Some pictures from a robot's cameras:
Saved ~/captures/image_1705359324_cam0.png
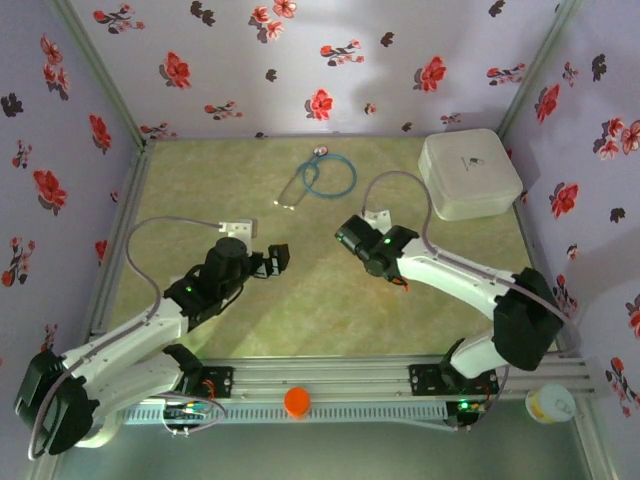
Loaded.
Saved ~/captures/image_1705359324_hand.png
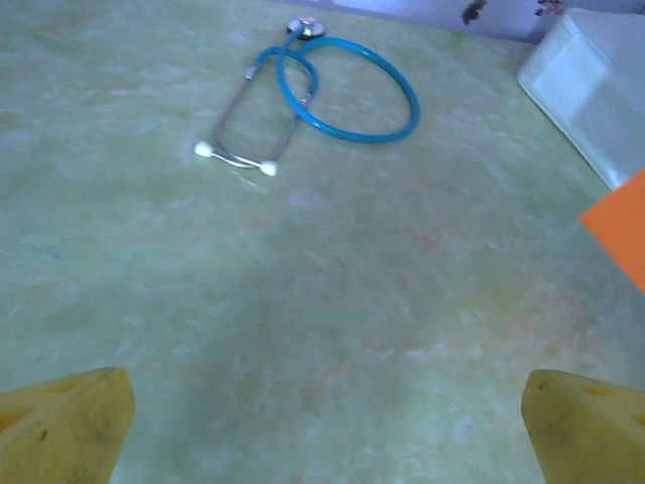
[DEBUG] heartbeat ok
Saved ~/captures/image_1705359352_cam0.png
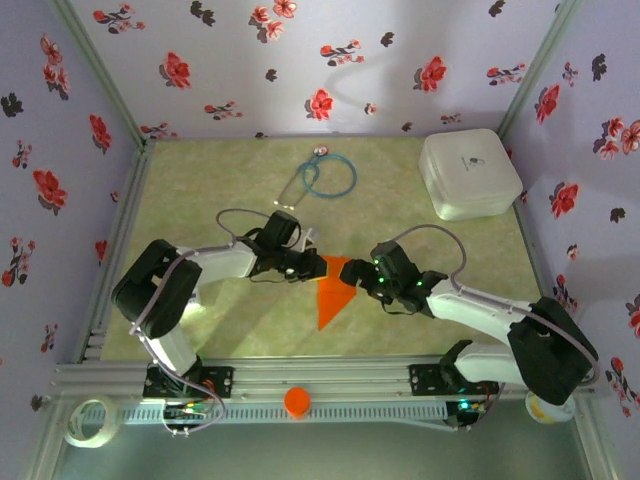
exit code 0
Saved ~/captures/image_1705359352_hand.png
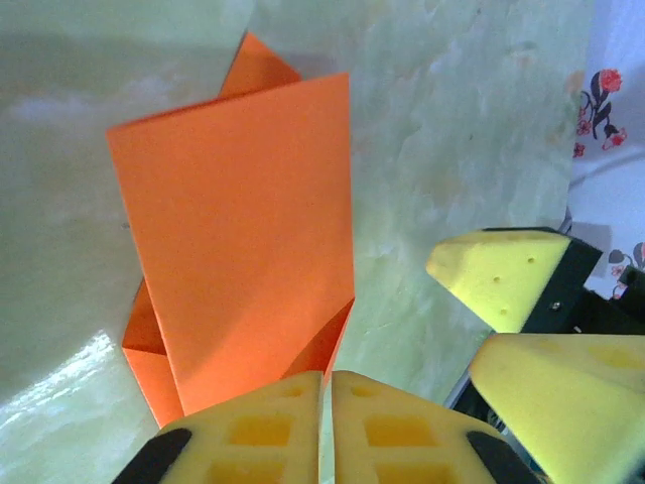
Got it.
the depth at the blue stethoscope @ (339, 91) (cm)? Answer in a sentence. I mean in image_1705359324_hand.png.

The camera sees the blue stethoscope @ (339, 91) at a depth of 42.3 centimeters.

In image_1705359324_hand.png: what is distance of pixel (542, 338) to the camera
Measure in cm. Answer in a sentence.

Pixel (542, 338) is at a depth of 32.1 centimeters.

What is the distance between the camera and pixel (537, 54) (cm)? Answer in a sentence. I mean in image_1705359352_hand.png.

The distance between the camera and pixel (537, 54) comes out to 33.0 centimeters.

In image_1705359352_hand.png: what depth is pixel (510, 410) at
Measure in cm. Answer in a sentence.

Pixel (510, 410) is at a depth of 9.9 centimeters.

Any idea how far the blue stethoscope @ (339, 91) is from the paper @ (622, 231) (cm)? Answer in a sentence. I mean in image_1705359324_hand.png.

The direct distance between the blue stethoscope @ (339, 91) and the paper @ (622, 231) works out to 28.8 centimeters.

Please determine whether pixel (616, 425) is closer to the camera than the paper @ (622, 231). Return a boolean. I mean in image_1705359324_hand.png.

True

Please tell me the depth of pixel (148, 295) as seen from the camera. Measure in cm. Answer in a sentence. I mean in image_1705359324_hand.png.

Pixel (148, 295) lies at roughly 25.0 centimeters from the camera.

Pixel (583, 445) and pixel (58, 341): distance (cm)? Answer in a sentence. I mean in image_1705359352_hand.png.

A string stretched from pixel (583, 445) to pixel (58, 341) would measure 12.3 centimeters.

